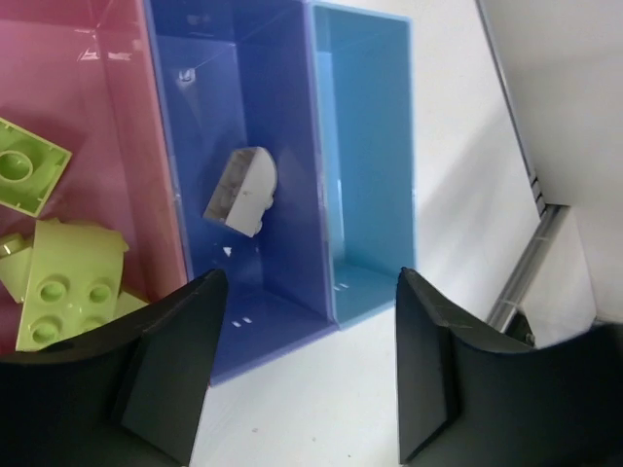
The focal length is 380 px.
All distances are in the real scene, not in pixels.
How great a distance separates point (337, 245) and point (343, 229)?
0.014 metres

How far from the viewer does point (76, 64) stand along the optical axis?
18.0 centimetres

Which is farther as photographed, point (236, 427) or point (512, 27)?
point (512, 27)

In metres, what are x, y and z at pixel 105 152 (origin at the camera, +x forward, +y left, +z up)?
(0.192, 0.104, 0.043)

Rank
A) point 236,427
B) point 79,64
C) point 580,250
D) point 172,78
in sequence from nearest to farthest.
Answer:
point 79,64, point 172,78, point 236,427, point 580,250

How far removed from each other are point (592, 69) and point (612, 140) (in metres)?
0.096

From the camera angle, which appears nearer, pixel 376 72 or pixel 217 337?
pixel 217 337

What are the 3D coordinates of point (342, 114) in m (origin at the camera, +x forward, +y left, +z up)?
(0.272, -0.022, 0.088)

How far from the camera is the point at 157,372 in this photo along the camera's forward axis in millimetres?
83

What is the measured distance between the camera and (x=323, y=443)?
12.61 inches

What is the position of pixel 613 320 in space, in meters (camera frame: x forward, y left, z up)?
(0.686, -0.548, -0.152)

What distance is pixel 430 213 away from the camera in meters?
0.369

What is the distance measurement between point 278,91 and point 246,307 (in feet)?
0.419

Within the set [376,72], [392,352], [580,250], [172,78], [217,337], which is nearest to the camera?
[217,337]

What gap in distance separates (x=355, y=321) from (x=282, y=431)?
0.443 ft

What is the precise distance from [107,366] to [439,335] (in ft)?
0.211

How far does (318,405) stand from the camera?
0.311 meters

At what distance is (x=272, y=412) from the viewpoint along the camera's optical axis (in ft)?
0.929

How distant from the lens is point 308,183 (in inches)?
7.84

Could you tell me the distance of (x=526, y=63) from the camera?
447 millimetres

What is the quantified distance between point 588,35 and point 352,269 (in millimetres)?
360

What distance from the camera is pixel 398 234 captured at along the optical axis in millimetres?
255

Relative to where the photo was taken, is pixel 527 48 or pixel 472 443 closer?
pixel 472 443
